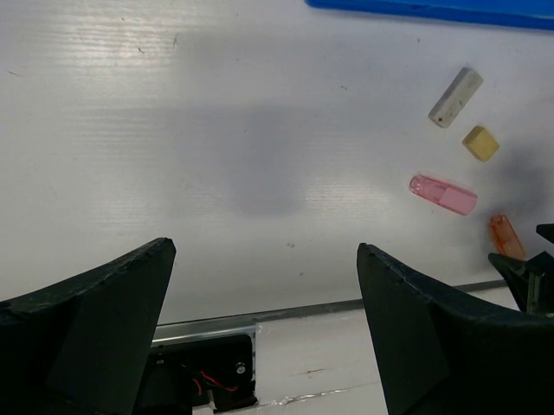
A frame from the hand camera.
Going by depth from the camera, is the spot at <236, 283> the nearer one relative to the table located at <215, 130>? no
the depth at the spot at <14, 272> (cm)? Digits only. 29.8
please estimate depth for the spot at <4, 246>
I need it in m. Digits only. 0.287
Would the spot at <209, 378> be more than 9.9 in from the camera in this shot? yes
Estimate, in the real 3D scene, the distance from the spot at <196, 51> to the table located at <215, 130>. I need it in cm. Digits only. 6.2
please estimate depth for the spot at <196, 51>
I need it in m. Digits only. 0.259
